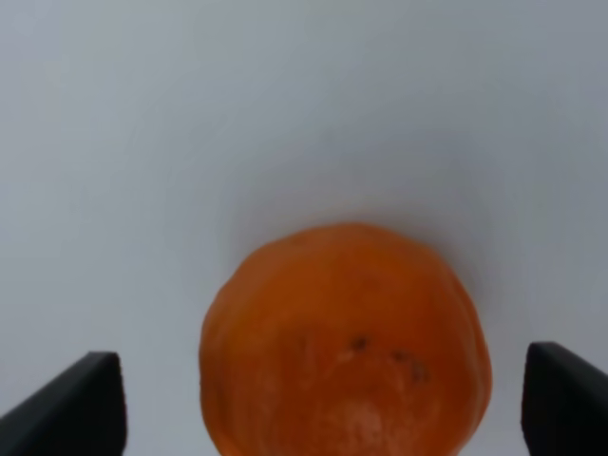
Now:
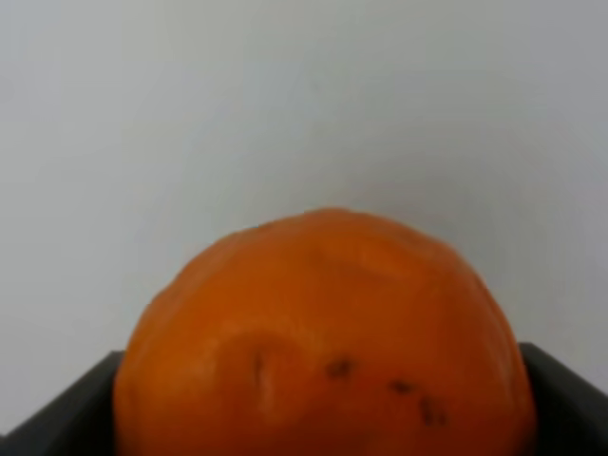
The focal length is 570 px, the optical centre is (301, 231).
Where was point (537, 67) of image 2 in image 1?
[568, 78]
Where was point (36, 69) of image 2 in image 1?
[25, 69]
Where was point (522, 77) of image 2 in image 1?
[552, 87]
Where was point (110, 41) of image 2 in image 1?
[105, 40]
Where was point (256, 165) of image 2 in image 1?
[262, 174]
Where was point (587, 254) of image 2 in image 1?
[605, 269]
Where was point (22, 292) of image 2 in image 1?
[19, 297]
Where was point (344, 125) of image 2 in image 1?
[358, 135]
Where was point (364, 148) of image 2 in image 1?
[378, 159]
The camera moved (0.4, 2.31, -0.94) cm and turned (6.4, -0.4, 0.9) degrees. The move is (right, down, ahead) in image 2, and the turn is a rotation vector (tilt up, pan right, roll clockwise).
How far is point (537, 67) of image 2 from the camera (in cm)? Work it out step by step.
Same point in image 1: (568, 78)
Lens distortion: small
Corrected for the turn = (568, 78) rotated by (-6.4, 0.4, -0.9) degrees = (565, 140)
Parallax in y = 140 − 67 = 73 px
Pixels from centre = 140 − 231 = -91 px
Depth = (focal length × move down − pixels from centre × move ahead) / parallax = (570 × 2.31 − (-91) × (-0.94)) / 73 = (1316.7 − 85.54) / 73 = 1231.16 / 73 = 16.9 cm
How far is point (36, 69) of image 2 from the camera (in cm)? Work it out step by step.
Same point in image 1: (25, 69)
Lens distortion: small
Corrected for the turn = (25, 69) rotated by (-6.4, 0.4, -0.9) degrees = (35, 141)
Parallax in y = 141 − 69 = 72 px
Pixels from centre = 141 − 231 = -90 px
Depth = (focal length × move down − pixels from centre × move ahead) / parallax = (570 × 2.31 − (-90) × (-0.94)) / 72 = (1316.7 − 84.6) / 72 = 1232.1 / 72 = 17.1 cm
